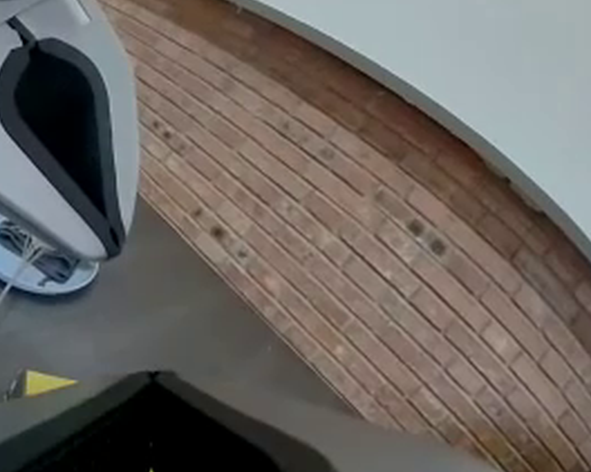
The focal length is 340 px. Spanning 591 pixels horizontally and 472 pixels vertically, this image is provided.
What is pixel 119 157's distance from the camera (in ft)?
0.414

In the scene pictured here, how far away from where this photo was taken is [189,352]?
1.945 feet

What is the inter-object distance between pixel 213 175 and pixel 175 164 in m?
0.138

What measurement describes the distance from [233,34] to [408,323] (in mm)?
956

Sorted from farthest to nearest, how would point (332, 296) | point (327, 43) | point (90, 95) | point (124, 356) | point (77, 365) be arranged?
point (332, 296)
point (327, 43)
point (124, 356)
point (77, 365)
point (90, 95)

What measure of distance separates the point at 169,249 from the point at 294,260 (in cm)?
34.1

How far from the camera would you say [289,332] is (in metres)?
0.958

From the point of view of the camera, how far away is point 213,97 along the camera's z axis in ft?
3.191

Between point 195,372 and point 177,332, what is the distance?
0.302 ft

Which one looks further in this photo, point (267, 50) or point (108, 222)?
point (267, 50)

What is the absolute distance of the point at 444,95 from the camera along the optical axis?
75.6 cm

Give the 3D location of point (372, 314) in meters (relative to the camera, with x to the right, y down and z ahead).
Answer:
(0.203, 0.200, 0.921)

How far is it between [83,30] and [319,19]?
2.759 ft

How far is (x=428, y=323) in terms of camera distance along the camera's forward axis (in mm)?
898

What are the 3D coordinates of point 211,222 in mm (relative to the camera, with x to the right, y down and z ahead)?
(-243, -39, 987)

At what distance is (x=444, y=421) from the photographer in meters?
0.889

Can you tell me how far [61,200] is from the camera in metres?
0.101

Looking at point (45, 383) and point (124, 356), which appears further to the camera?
point (124, 356)

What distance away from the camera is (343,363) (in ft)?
3.072

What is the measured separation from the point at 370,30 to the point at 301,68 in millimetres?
230

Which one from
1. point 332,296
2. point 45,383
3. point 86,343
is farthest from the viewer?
point 332,296

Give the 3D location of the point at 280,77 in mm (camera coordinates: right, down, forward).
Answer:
(-21, -451, 935)

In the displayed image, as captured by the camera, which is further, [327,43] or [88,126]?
[327,43]
